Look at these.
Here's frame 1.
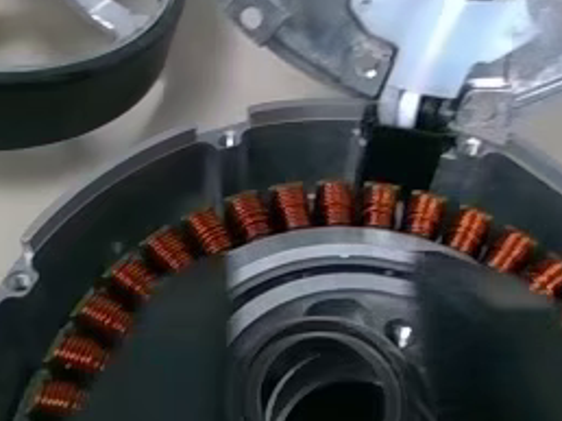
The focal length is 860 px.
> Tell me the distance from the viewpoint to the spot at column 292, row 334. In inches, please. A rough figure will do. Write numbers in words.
four inches
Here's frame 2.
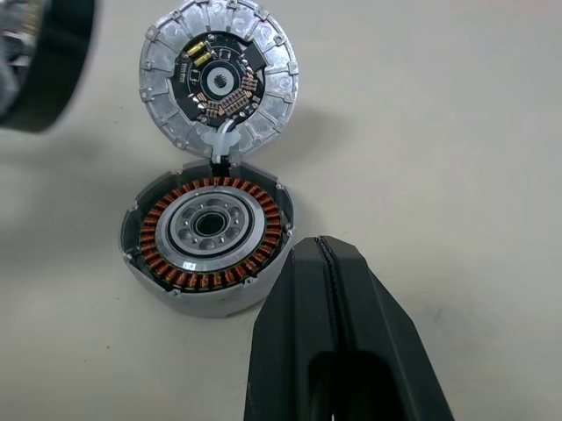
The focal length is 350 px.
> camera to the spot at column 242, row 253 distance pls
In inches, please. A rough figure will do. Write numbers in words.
seven inches
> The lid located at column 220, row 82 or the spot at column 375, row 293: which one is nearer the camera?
the spot at column 375, row 293
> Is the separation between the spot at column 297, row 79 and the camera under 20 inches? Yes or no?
yes
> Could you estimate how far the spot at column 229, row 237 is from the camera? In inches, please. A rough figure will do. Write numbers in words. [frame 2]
seven inches
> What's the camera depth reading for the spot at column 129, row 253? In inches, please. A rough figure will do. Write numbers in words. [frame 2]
seven inches
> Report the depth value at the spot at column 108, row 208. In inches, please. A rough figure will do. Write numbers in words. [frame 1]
four inches
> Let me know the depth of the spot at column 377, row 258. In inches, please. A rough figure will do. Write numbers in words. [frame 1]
four inches
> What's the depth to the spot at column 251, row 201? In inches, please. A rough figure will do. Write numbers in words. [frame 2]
eight inches
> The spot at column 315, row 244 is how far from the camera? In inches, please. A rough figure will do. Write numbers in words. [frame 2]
four inches
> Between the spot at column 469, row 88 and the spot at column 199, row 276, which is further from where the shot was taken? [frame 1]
the spot at column 469, row 88
